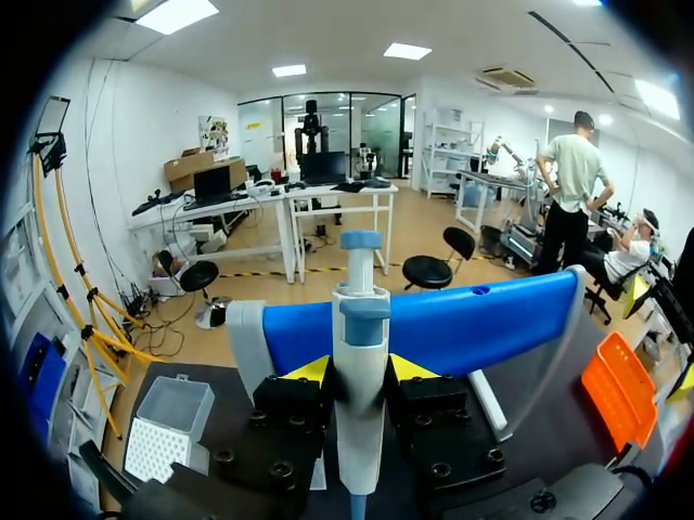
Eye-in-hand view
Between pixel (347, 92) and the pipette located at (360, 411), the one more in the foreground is the pipette located at (360, 411).
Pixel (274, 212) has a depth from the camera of 3.41 m.
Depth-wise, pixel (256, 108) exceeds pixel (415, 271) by 2.71 m.
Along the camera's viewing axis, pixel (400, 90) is 4.28 m out.
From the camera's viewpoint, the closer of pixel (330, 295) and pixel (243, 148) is pixel (330, 295).
